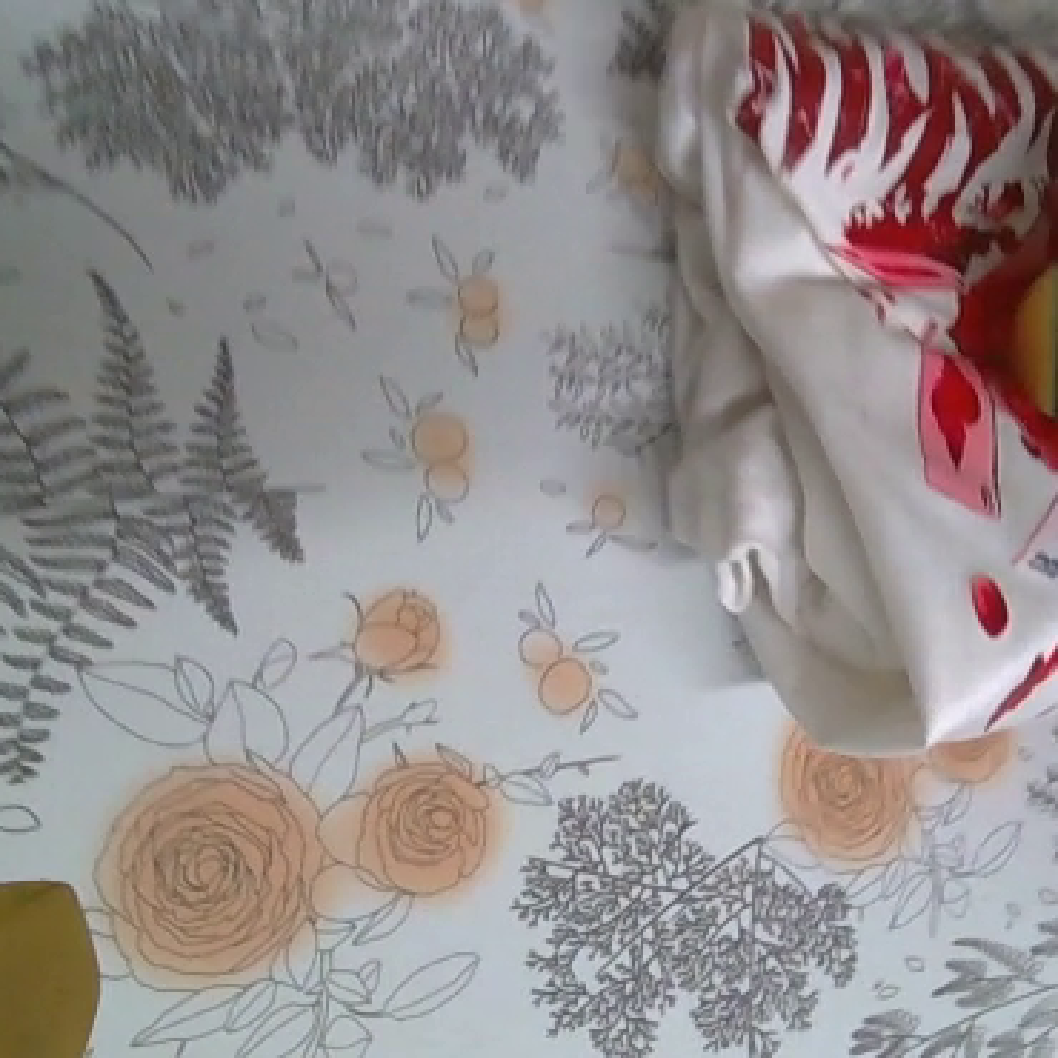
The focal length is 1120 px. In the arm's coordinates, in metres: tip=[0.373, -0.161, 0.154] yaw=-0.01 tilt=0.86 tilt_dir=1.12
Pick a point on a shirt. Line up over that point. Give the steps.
Shirt: pixel (899, 401)
Going straight down, the gripper lands at: (319, 892)
Offset right in the picture ≈ 0.108 m
Offset up in the picture ≈ 0.100 m
Picture right, in the arm's axes = (cos(yaw), sin(yaw)) = (cos(-0.01), sin(-0.01)) = (1.000, -0.010)
Picture up, in the arm's axes = (-sin(yaw), cos(yaw)) = (0.010, 1.000)
Move = offset right * picture right + offset up * picture up = 0.108 * (1.000, -0.010) + 0.100 * (0.010, 1.000) = (0.109, 0.099) m
Target = tip + move = (0.373, -0.161) + (0.109, 0.099) = (0.482, -0.062) m
Length of the move = sqrt(0.109^2 + 0.099^2) = 0.147 m
Lined up already (within 0.02 m)? 0.147 >= 0.02, so no
